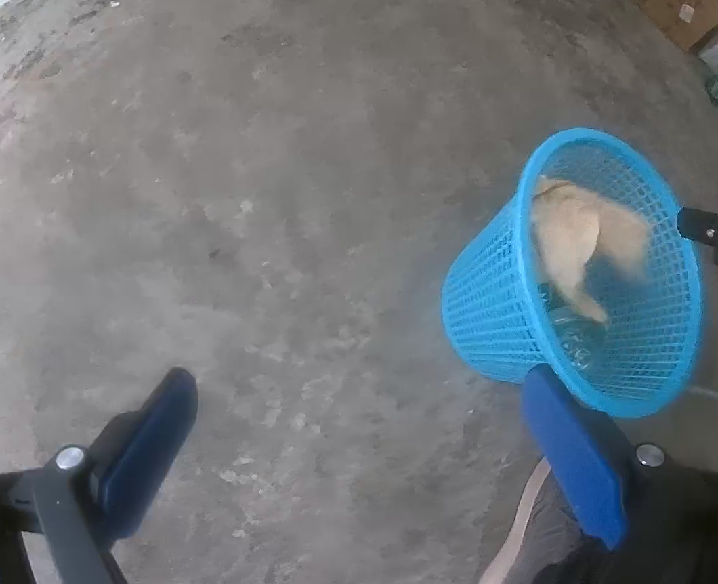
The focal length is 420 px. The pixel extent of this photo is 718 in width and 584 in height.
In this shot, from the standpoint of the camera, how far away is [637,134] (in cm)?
67.0

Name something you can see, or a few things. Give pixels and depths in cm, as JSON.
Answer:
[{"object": "basket", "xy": [488, 295], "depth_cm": 32.1}, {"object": "brown paper", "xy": [569, 234], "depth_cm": 31.5}]

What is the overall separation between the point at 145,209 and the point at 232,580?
1.398 ft

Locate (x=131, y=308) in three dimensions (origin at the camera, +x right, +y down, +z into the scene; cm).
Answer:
(-24.3, 2.2, 39.9)

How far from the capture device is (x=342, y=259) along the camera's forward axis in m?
0.46

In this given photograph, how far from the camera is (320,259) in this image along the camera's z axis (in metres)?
0.46

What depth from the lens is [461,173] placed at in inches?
20.77

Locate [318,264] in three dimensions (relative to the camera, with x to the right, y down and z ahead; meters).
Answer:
(-0.045, -0.030, 0.456)

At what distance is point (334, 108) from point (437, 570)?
23.25 inches

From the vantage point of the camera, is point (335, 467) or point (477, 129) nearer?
point (335, 467)

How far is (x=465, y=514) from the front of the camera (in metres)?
0.43

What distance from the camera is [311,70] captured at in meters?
0.51

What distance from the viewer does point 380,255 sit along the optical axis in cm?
47.5

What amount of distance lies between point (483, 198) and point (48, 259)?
1.813 ft

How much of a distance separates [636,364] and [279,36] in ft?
2.01

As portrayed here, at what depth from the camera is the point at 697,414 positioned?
22.12 inches

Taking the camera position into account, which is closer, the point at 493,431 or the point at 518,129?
the point at 493,431

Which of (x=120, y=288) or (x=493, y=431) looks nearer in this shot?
(x=120, y=288)
